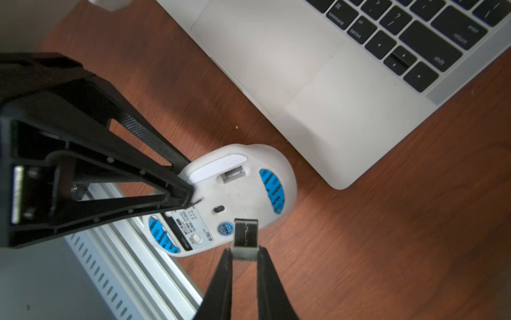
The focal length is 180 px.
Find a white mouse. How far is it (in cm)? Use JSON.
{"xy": [242, 178], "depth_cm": 11.7}
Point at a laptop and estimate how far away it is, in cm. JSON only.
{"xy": [346, 70], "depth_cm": 15.6}
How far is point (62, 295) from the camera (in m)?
0.283
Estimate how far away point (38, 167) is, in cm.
7.8
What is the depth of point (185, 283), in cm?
21.8
